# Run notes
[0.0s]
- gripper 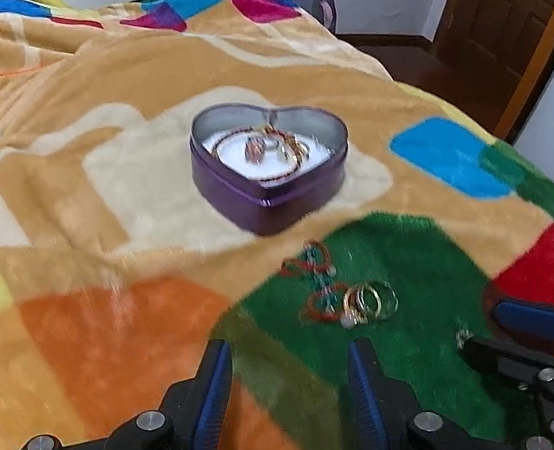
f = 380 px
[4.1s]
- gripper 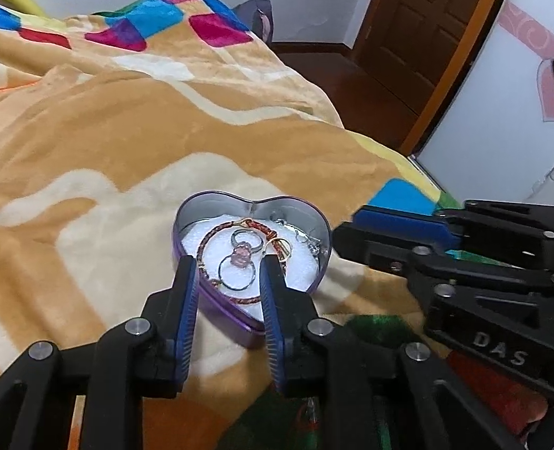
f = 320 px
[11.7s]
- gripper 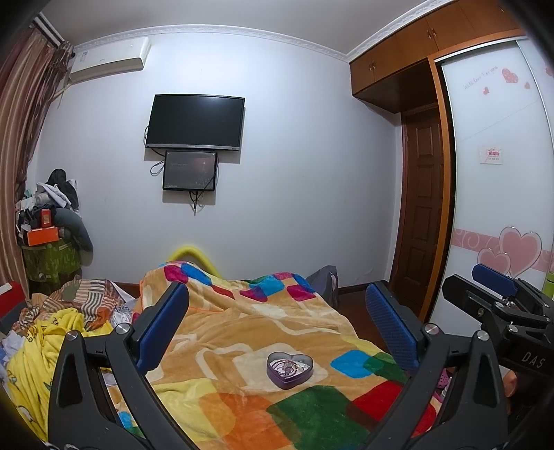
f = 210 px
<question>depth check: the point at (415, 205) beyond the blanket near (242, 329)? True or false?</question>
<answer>True</answer>
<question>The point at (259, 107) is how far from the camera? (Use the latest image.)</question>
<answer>1.555 m</answer>
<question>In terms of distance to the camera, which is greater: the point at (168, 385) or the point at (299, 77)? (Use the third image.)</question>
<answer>The point at (299, 77)</answer>
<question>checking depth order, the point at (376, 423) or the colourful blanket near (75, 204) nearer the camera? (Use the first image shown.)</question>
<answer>The point at (376, 423)</answer>
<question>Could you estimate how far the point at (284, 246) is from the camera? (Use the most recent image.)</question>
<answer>1.782 m</answer>
